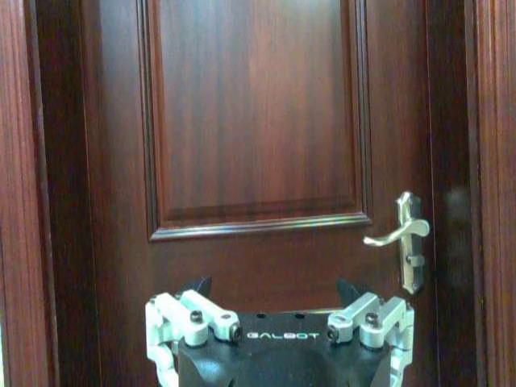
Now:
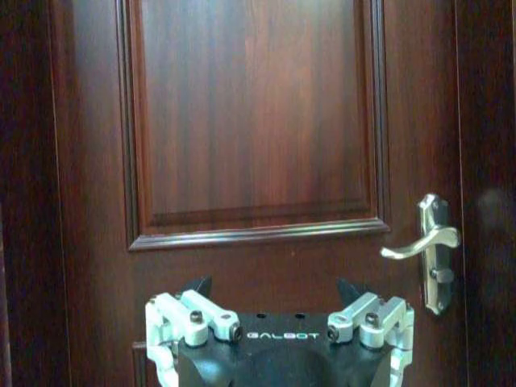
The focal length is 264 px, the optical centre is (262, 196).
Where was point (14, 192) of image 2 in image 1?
[56, 190]
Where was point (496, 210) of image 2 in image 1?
[457, 205]
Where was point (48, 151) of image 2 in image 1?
[81, 155]
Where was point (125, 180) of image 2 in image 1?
[146, 179]
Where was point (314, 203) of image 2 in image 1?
[308, 199]
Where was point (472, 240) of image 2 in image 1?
[440, 231]
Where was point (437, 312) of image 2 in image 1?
[412, 291]
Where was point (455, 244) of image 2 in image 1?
[426, 234]
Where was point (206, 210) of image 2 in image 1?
[216, 205]
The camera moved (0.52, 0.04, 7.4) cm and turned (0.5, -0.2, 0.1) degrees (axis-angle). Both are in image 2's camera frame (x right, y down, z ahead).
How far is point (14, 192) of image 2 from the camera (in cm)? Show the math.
Same point in image 1: (56, 190)
Lens distortion: small
Without the rotation = (56, 190) rotated by (-0.5, 0.2, -0.1) degrees = (58, 193)
Disparity in x = 58 - 14 = 44 px
Pixels from centre = 58 - 262 = -204 px
Depth = (focal length × move right - pixels from centre × move ahead) / disparity = (264 × 0.52 - (-204) × 7.4) / 44 = (137.28 - (-1509.6)) / 44 = 1646.88 / 44 = 37.4 cm
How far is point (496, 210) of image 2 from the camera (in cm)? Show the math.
Same point in image 1: (457, 205)
Lens distortion: small
Without the rotation = (457, 205) rotated by (-0.5, 0.2, -0.1) degrees = (459, 207)
Disparity in x = 459 - 496 = -37 px
Pixels from centre = 459 - 262 = 197 px
Depth = (focal length × move right - pixels from centre × move ahead) / disparity = (264 × 0.52 - 197 × 7.4) / (-37) = (137.28 - 1457.8) / (-37) = -1320.52 / (-37) = 35.7 cm
